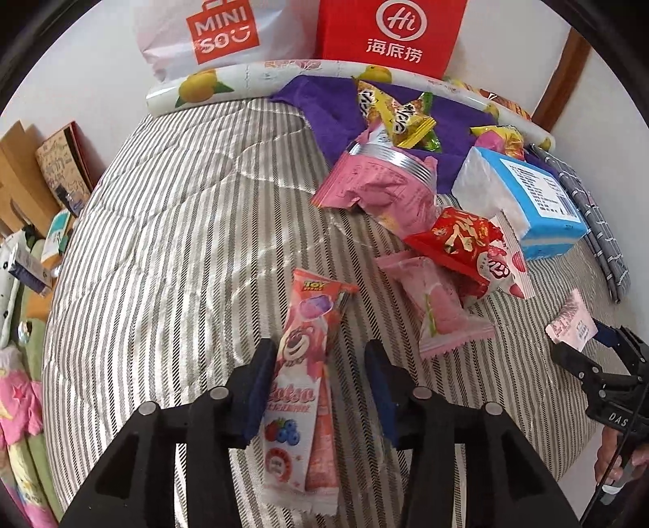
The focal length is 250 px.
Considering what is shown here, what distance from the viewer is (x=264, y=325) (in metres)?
0.13

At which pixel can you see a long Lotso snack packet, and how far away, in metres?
(299, 390), 0.097 metres

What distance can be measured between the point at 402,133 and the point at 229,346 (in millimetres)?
217

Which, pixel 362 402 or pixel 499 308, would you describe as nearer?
pixel 362 402

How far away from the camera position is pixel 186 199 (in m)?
0.17

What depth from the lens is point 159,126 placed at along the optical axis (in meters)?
0.23

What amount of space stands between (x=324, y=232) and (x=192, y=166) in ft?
0.48

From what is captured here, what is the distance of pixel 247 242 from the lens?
157 mm

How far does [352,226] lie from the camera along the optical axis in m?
0.17

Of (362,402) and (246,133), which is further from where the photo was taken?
(246,133)

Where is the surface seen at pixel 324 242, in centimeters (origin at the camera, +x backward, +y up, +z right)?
(-16.1, 2.6, 0.3)

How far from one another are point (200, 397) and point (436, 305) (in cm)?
10.7

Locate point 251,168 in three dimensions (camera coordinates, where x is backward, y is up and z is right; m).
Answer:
(-0.196, 0.099, -0.060)

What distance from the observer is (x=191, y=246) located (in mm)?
151

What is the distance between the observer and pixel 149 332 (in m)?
0.12

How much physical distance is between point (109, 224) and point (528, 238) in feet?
1.11

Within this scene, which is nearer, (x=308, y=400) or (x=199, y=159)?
(x=308, y=400)

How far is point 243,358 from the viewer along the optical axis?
12.1 centimetres
